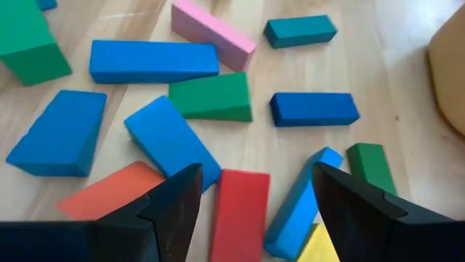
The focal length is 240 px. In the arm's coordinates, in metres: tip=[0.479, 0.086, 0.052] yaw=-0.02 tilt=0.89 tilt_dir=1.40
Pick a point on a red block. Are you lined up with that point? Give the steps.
Red block: at (239, 213)
Where the gripper would land, going straight down: (243, 188)
Gap right in the picture ≈ -0.001 m
Gap up in the picture ≈ -0.013 m
Picture right, in the arm's axes = (cos(yaw), sin(yaw)) = (cos(-0.02), sin(-0.02)) = (1.000, -0.020)
Picture up, in the arm's axes = (-sin(yaw), cos(yaw)) = (0.020, 1.000)
Move = gap right × picture right + gap up × picture up = -0.001 × (1.000, -0.020) + (-0.013) × (0.020, 1.000) = (-0.001, -0.013) m
Goal = tip + move = (0.479, 0.086) + (-0.001, -0.013) = (0.478, 0.073) m
Distance to move = √((-0.001)² + (-0.013)²) = 0.013 m
Lined up (within 0.02 m)? 0.013 < 0.02, so yes
